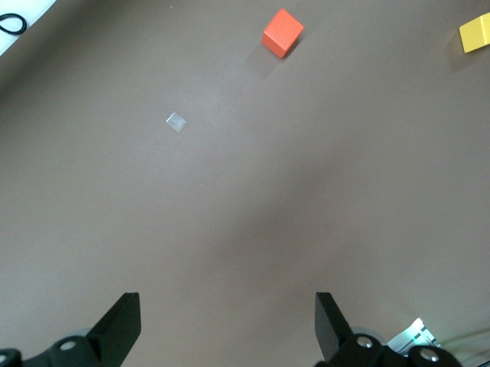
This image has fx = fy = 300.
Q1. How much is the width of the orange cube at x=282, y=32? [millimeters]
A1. 54 millimeters

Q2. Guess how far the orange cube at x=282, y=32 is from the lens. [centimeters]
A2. 49.3 centimeters

